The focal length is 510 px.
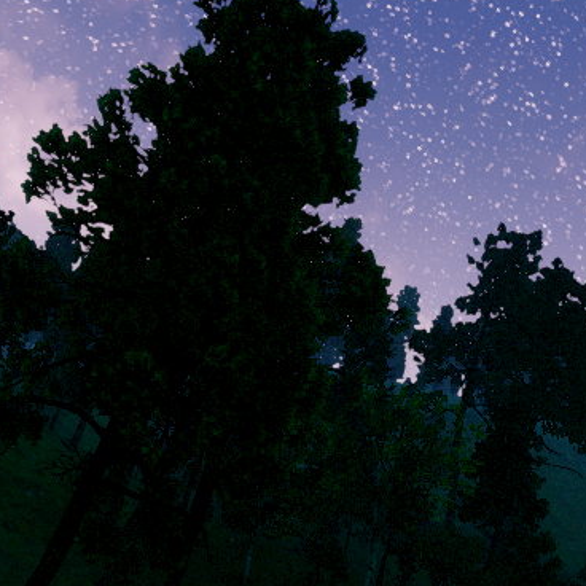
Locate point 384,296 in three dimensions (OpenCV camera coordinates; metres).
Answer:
(3.47, 0.18, 20.09)

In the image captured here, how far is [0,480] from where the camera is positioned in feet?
156

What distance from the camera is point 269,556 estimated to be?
193 ft

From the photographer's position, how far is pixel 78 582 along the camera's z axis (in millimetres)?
36446

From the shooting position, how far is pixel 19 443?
63.1 m

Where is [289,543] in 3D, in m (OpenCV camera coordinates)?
(-0.84, 34.76, 69.59)

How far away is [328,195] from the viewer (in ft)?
53.8

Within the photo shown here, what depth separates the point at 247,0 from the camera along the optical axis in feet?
54.4

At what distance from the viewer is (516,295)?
7553 centimetres

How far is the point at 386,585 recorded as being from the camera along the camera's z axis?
63.5 meters

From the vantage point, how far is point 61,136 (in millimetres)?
10893
